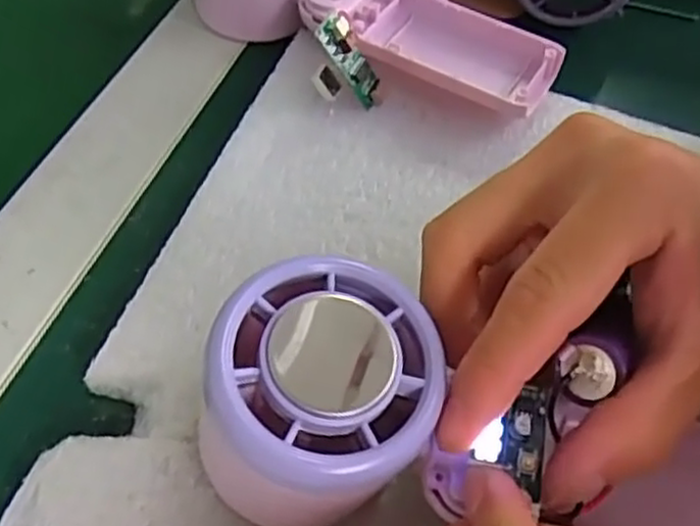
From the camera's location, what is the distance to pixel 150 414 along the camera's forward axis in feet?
0.734

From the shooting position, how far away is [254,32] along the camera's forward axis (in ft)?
1.097

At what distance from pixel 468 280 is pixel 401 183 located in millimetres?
96

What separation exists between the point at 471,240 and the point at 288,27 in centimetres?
18.2

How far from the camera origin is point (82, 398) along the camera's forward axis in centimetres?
23.6

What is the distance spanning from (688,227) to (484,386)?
60 mm

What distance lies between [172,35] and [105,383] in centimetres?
17.3

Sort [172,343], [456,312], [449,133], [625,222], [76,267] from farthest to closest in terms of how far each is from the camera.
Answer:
[449,133]
[76,267]
[172,343]
[456,312]
[625,222]

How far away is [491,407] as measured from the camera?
0.172 m

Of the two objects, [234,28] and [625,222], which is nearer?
[625,222]

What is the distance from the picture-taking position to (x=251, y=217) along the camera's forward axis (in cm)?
26.7

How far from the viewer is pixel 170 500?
0.208 meters

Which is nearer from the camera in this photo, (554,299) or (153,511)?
(554,299)

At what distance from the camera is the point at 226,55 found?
32.8cm

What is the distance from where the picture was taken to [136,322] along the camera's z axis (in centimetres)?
23.8

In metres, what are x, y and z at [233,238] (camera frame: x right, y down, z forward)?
(-0.040, -0.009, 0.260)

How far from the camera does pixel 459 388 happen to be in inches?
6.92

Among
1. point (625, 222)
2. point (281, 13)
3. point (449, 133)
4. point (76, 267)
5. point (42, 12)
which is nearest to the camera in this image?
point (625, 222)

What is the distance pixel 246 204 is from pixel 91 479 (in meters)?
0.104

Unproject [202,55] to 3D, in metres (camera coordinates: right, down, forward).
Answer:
(-0.064, -0.090, 0.328)

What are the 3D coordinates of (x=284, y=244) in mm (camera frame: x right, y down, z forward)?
(-22, -7, 261)

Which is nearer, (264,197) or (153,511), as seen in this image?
(153,511)

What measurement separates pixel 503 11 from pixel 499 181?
190mm
